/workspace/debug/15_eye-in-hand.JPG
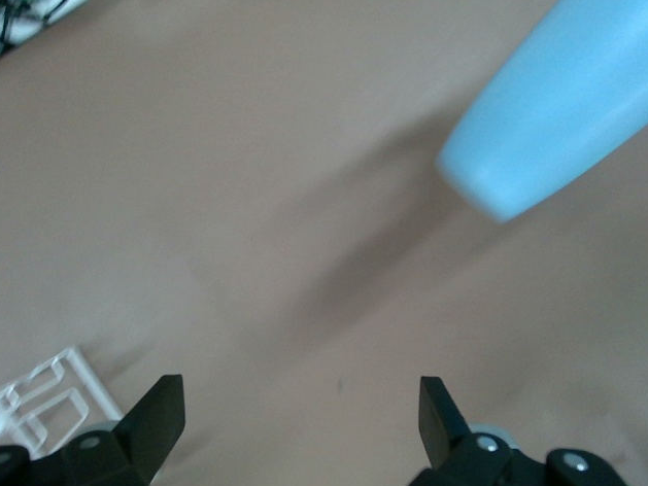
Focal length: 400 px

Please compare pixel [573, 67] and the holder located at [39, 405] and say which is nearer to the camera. pixel [573, 67]
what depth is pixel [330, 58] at 597 millimetres
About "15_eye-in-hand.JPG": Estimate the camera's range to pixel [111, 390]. 589 millimetres
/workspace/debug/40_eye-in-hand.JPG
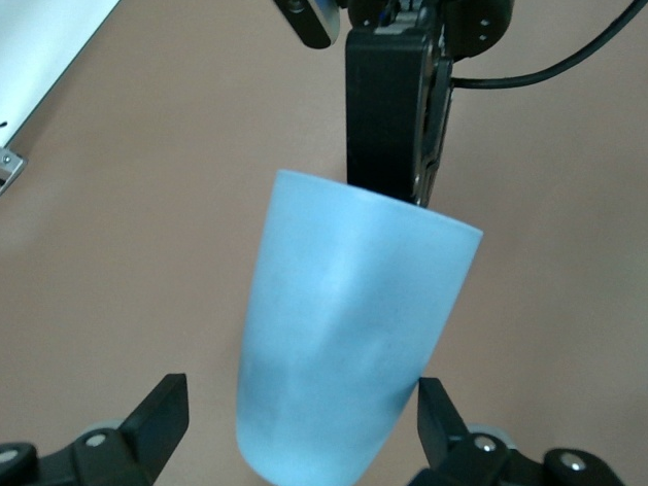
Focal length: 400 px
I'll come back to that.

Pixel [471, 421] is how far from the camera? 512 millimetres
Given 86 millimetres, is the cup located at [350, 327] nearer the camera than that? no
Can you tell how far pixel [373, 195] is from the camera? 117 millimetres
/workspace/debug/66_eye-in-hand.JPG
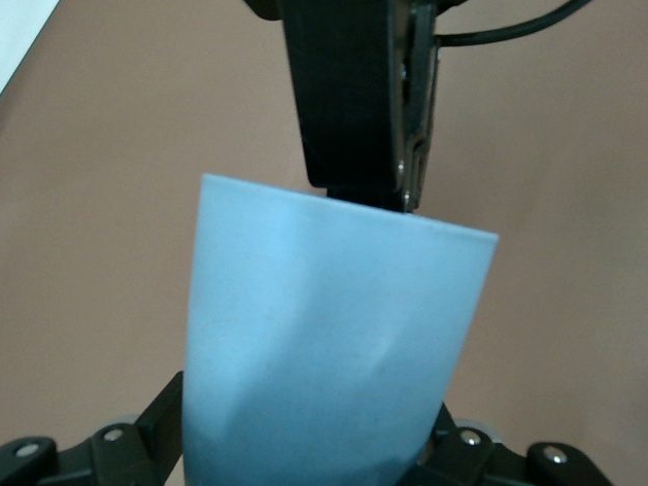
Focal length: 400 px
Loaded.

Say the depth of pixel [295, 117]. 521 millimetres
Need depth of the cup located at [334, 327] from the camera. 84 millimetres
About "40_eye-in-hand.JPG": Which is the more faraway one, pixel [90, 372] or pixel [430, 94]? pixel [90, 372]
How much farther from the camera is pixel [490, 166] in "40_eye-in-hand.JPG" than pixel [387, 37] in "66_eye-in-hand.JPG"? 475 millimetres
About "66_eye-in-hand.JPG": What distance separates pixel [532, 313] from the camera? 487 millimetres
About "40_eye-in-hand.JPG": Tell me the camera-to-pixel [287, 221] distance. 131 millimetres
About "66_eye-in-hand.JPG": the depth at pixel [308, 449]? 91 millimetres
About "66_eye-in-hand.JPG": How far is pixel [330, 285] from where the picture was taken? 81 millimetres
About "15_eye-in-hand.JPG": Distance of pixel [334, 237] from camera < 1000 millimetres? yes
